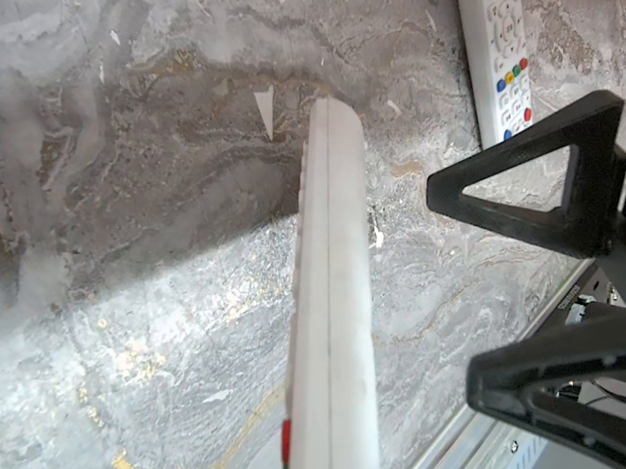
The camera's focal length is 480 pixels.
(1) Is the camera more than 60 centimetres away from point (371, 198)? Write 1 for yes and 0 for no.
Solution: 0
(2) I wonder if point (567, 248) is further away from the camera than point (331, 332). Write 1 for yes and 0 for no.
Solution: 1
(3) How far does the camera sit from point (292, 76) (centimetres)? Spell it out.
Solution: twenty centimetres
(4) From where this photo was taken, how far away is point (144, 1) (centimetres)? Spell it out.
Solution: sixteen centimetres
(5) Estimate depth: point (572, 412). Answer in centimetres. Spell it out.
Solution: twelve centimetres
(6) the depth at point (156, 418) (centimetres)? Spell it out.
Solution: eighteen centimetres
